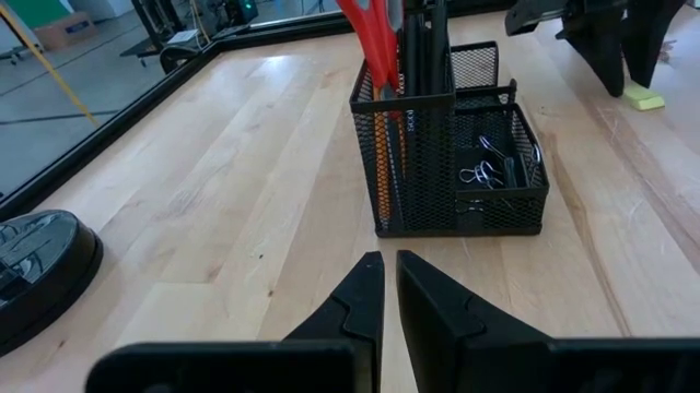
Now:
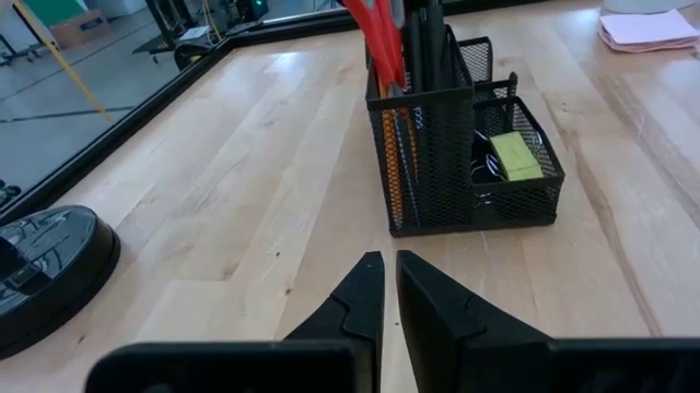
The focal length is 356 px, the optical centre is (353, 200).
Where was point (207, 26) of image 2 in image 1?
[196, 30]
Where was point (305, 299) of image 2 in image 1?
[288, 300]
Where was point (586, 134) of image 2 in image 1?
[563, 137]
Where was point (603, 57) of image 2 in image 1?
[582, 63]
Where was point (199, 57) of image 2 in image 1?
[185, 60]
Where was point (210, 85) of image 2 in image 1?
[196, 89]
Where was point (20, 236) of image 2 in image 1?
[1, 241]
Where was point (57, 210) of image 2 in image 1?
[38, 214]
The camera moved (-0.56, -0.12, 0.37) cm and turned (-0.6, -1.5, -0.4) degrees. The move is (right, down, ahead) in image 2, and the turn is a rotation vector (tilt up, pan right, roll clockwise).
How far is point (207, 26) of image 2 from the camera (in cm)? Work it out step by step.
In image 1: (196, 30)
Lens distortion: small
Without the rotation = (196, 30) rotated by (0.6, 1.5, 0.4) degrees = (207, 26)
Parallax in x = 207 - 207 = 0 px, too small to triangulate
Depth by eye ~ 359.5 cm
